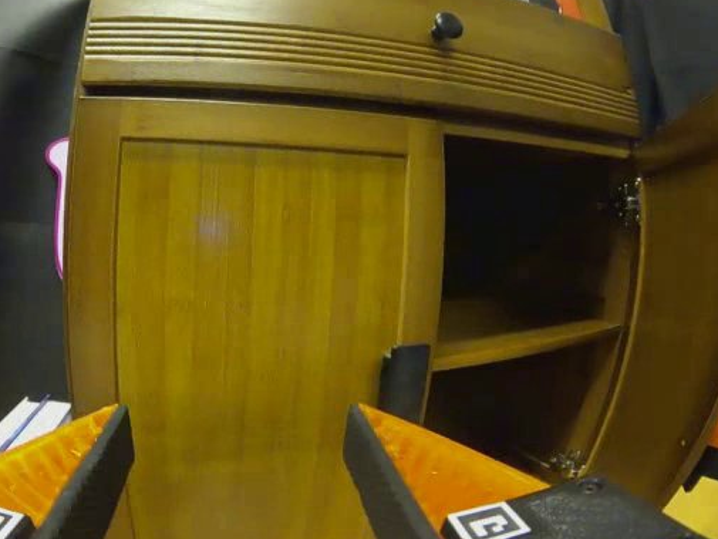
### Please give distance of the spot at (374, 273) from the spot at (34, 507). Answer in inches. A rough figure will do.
11 in

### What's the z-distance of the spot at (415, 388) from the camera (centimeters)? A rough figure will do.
31 cm

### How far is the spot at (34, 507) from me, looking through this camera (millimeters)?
74 mm

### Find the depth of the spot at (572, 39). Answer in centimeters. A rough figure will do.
38 cm

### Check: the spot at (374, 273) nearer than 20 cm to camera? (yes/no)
No

